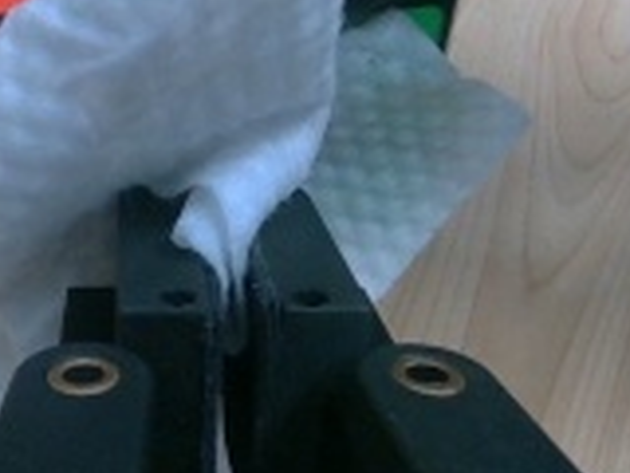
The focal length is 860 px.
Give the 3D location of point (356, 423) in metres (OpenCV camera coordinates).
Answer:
(0.003, 0.015, 0.073)

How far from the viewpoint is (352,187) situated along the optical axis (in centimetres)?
10.8

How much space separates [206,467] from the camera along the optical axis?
7.8 centimetres

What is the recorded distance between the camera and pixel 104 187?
8.8 centimetres

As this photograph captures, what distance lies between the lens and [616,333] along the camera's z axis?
220 mm

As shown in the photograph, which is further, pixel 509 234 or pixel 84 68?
pixel 509 234

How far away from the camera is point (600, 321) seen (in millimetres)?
221

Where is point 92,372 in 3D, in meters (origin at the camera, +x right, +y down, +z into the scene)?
(-0.019, 0.012, 0.071)

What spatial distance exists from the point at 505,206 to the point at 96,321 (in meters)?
0.167

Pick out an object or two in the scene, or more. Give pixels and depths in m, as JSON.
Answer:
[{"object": "white wet wipe", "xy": [179, 37], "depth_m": 0.075}]

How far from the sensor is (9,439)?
0.198 feet

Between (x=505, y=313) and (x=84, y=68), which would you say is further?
(x=505, y=313)

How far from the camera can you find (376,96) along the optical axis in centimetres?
10.8

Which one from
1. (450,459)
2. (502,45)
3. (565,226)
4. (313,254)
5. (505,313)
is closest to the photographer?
(450,459)

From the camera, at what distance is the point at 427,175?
11.1 cm

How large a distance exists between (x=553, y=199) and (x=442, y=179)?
0.138 metres

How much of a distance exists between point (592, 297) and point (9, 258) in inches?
6.63

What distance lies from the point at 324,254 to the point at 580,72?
0.211m
